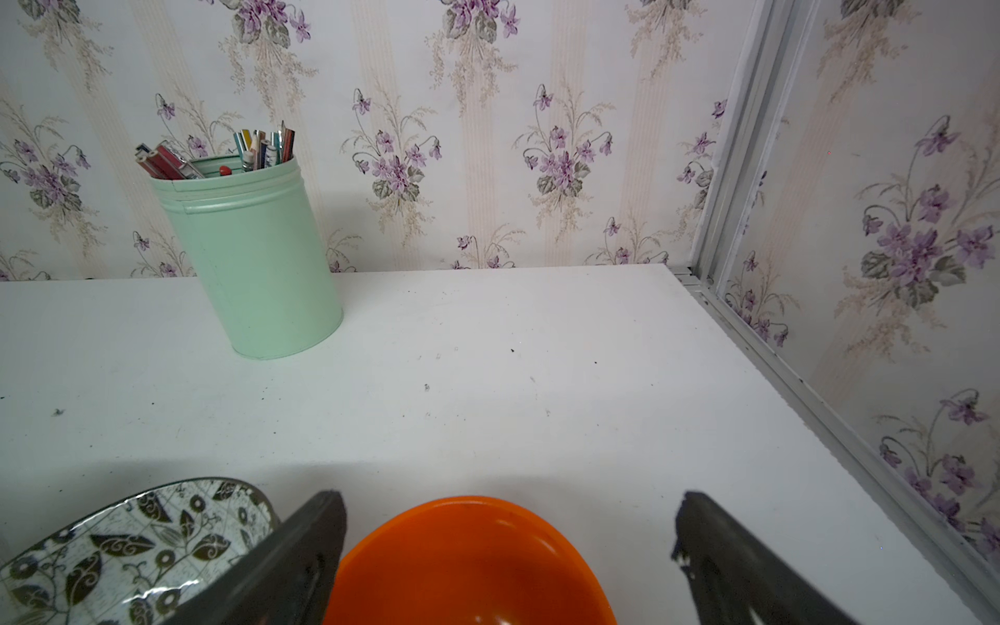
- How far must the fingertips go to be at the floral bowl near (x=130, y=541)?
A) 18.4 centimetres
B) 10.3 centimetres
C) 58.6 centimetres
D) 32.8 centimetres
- A)
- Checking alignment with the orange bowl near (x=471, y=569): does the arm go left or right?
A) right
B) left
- B)
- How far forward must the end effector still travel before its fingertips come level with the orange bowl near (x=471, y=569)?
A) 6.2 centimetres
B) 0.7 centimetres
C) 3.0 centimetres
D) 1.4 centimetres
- C)
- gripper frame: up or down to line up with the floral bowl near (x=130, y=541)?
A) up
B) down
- B)
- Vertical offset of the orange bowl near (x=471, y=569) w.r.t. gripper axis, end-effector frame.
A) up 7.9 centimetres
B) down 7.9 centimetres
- B)
